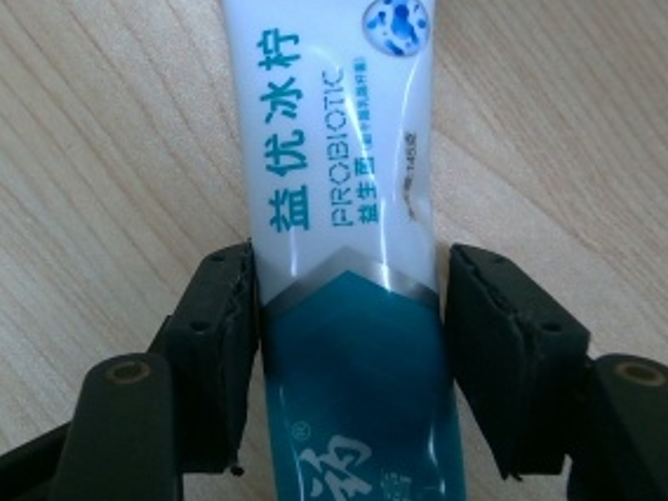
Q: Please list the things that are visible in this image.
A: A tube, two black gripper fingers and a wood-grain surface.
Q: Guess how far the white-and-teal tube at 346,262 is from the lens. (in cm)
A: ~7.7 centimeters
Q: From where this photo was taken, how far away is the spot at 64,24, in cm?
A: ~10.7 centimeters
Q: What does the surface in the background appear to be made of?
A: The surface appears to be made of light-coloured wood or a wood-grain laminate.
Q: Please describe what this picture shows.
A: The picture shows a white and teal tube with Chinese characters and the word "PROBIOTIC" printed on it, positioned between two black gripper fingers above a light wood-grain surface.
